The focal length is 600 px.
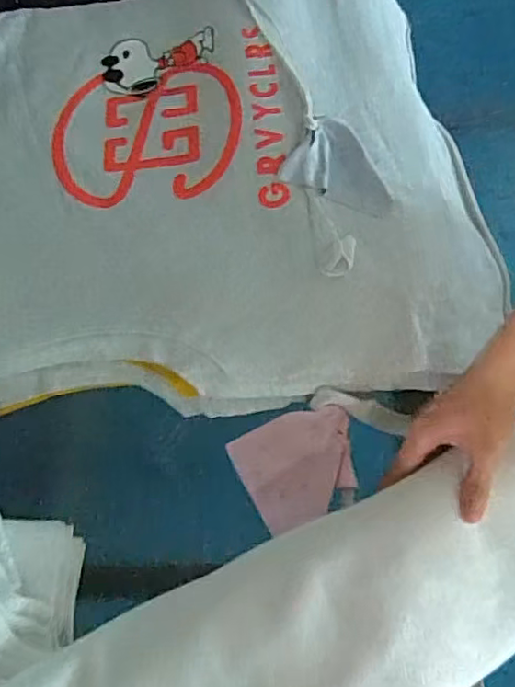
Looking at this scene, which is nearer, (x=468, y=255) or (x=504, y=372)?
(x=504, y=372)

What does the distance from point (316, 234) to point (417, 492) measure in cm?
27.2

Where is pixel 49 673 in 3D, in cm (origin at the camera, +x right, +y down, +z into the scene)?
(-16.2, 25.4, 49.1)

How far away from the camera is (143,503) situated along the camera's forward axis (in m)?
0.633

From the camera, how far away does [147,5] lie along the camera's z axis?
77.4 centimetres

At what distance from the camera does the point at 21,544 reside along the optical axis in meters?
0.543

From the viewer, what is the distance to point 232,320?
24.01 inches

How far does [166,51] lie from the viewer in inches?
29.41

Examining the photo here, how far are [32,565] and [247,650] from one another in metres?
0.201

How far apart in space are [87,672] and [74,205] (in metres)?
0.455

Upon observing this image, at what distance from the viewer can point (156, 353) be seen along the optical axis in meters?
0.603

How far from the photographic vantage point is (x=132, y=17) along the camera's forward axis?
30.23 inches

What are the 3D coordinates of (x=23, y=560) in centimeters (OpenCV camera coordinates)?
(-20.4, 18.6, 54.0)

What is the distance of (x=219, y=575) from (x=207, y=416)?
0.520 ft

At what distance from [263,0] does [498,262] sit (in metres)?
0.449

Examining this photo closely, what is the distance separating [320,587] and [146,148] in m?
0.494

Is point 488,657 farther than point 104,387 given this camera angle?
No

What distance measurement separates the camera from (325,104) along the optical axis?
692 mm

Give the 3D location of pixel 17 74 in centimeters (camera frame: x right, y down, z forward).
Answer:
(-30.7, -34.5, 73.4)

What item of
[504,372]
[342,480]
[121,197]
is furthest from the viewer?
[121,197]

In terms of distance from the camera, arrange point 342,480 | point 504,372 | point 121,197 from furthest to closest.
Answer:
point 121,197
point 342,480
point 504,372

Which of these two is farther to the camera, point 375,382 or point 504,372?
point 375,382

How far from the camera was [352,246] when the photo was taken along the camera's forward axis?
2.058 feet
